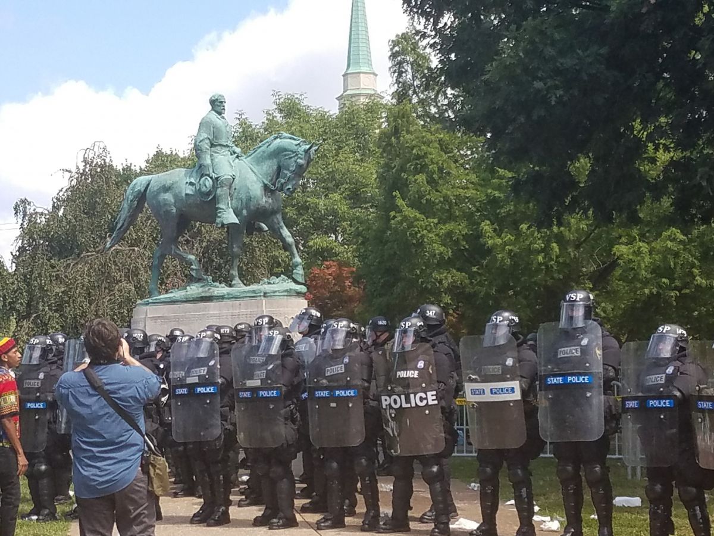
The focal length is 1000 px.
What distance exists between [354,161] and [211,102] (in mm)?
21383

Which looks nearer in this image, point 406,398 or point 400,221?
point 406,398

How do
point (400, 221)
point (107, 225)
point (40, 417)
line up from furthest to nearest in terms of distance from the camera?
point (107, 225)
point (400, 221)
point (40, 417)

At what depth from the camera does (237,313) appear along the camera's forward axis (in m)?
15.5

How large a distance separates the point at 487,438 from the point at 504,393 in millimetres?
425

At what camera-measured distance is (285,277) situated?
1664 cm

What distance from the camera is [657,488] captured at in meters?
7.65

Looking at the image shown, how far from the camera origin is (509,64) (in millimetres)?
11188

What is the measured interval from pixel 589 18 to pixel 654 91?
1165mm

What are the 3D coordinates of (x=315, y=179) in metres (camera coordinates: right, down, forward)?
(-1.54, -3.28, 37.00)

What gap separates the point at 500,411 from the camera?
845 cm

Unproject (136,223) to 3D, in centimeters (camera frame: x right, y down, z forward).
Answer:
(-624, -127, 2819)

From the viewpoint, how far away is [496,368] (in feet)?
27.8

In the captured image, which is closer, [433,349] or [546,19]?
[433,349]

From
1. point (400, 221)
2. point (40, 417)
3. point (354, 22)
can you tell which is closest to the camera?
point (40, 417)

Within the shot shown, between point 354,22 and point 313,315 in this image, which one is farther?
point 354,22

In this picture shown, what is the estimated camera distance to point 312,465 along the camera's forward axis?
11.6 m

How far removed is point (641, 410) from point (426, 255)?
1392 centimetres

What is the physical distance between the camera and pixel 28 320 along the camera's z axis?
1040 inches

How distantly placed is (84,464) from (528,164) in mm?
9595

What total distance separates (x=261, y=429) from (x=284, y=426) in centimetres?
22

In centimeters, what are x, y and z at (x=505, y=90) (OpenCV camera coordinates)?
(168, -200, 1125)

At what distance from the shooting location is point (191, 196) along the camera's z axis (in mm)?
16438
